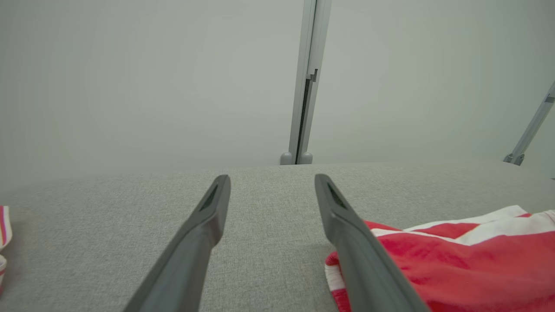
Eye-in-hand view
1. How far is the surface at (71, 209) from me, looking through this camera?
25.4 cm
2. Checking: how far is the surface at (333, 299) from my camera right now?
17.2 cm
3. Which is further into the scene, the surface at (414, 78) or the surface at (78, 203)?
The surface at (414, 78)
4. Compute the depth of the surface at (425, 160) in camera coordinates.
84.7 cm
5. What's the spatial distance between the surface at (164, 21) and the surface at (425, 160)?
99.0 cm
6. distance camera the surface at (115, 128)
58.7 cm
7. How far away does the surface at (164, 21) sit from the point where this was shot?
49.1 cm
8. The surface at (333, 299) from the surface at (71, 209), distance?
31.9 cm
